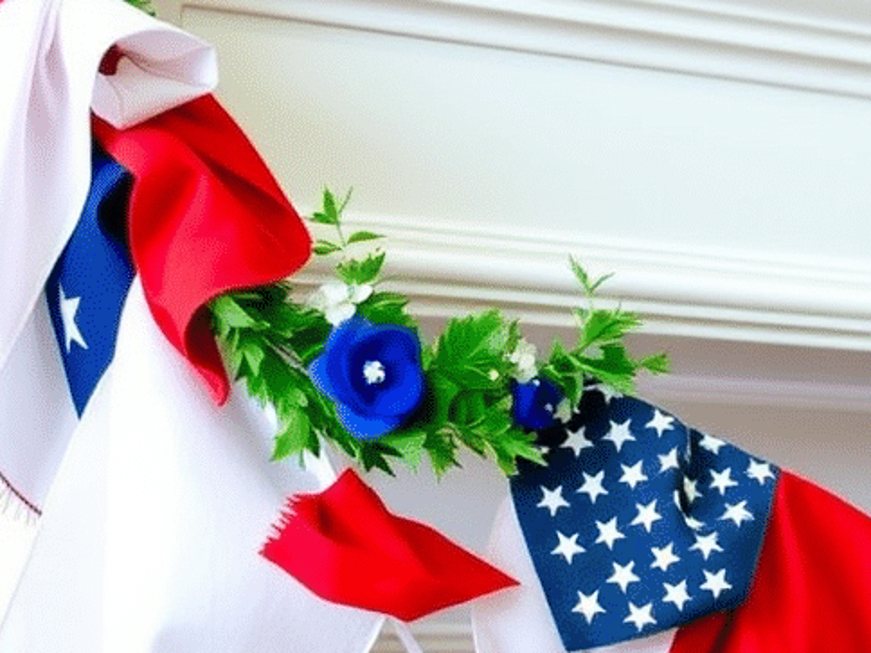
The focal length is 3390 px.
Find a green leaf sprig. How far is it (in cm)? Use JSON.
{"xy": [452, 358], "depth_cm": 98.2}
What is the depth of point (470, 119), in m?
1.07
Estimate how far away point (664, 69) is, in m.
1.11
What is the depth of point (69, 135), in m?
0.97
